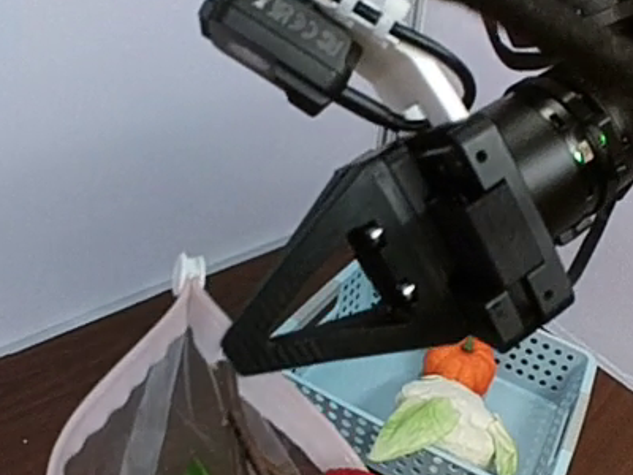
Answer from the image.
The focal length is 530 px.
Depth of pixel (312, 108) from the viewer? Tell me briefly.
Approximately 17.1 cm.
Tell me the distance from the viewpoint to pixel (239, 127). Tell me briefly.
Roughly 67.6 cm.
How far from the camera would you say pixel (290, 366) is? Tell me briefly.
17.6 cm.
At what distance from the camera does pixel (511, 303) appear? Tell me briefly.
Estimated at 14.5 cm.
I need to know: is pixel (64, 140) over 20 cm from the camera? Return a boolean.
True
